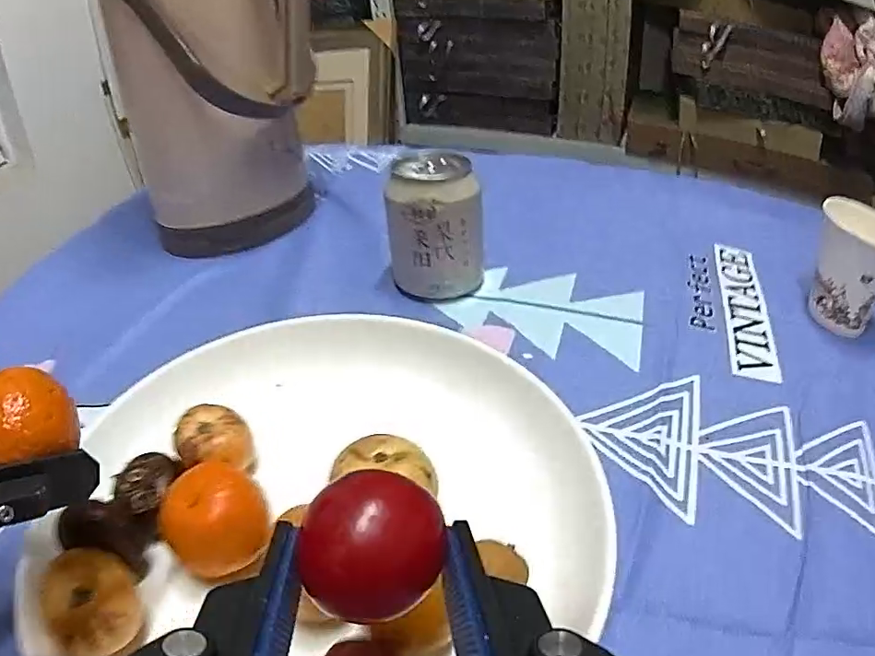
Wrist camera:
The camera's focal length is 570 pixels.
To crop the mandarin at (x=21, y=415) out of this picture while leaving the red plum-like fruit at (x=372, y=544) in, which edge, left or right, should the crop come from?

left

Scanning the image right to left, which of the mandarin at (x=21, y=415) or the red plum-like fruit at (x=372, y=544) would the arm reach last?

the mandarin

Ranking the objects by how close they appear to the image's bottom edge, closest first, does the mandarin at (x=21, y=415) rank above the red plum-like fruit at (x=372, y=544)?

no

